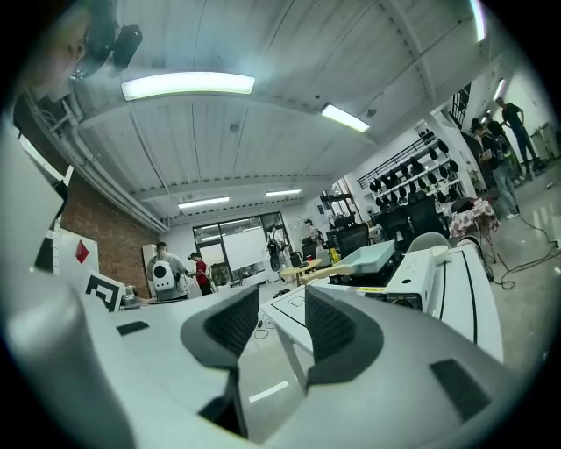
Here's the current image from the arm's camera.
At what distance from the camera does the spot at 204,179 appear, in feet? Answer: 8.3 feet.
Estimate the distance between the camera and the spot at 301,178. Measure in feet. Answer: 12.2 feet.
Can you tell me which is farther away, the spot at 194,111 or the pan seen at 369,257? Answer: The spot at 194,111.
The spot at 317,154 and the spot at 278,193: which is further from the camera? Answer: The spot at 278,193.
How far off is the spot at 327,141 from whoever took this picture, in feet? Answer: 8.2 feet.
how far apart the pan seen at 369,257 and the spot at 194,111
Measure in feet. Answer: 7.1 feet.
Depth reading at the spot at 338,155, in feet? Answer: 10.2 feet.
